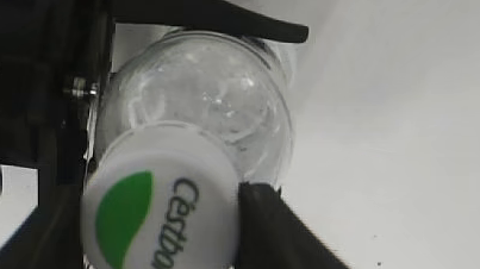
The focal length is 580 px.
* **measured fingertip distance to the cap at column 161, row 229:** 0.011 metres.
